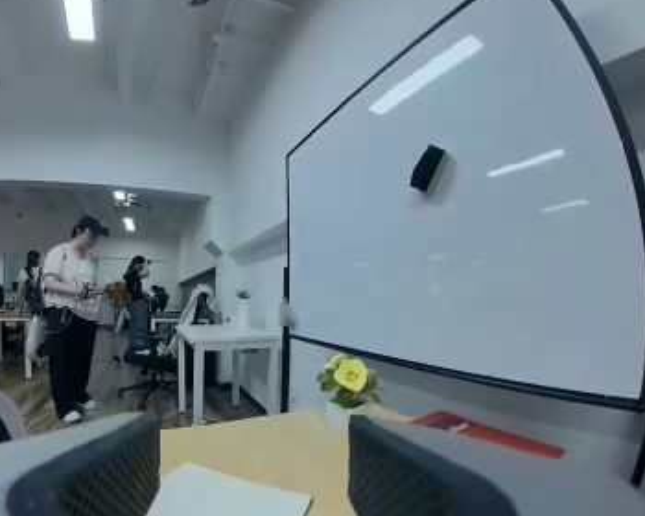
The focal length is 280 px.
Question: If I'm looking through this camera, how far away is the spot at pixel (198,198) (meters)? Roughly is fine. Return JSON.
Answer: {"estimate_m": 3.08}

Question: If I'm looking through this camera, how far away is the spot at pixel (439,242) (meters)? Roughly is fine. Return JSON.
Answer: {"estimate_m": 0.69}

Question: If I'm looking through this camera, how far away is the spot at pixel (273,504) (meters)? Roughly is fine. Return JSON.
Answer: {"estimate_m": 0.28}

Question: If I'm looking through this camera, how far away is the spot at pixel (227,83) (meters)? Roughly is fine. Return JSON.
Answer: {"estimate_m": 2.60}

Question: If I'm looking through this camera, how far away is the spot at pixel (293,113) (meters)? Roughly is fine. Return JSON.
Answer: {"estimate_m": 1.80}

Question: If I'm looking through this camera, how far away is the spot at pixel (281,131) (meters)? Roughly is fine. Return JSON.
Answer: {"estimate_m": 1.96}

